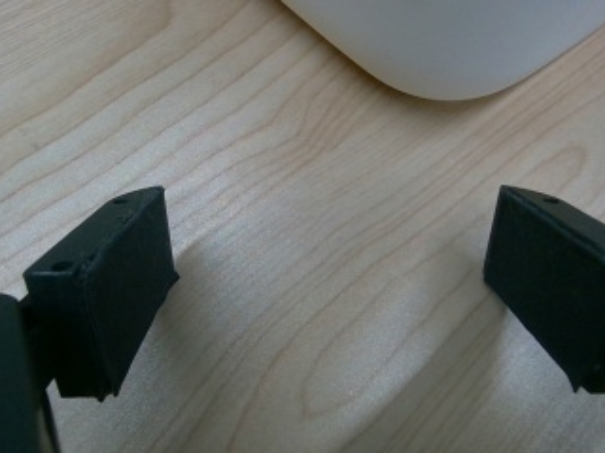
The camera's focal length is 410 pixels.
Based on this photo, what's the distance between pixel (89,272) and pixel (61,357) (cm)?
1.6 centimetres or so.
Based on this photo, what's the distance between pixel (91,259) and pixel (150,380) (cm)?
4.0 centimetres or so.
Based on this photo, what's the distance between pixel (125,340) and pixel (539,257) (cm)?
7.7 centimetres or so.
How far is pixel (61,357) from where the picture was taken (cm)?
Pixel (61,357) sits about 6.6 centimetres away.
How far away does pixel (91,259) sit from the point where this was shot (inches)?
About 2.5 inches from the camera.
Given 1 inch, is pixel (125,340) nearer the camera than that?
no
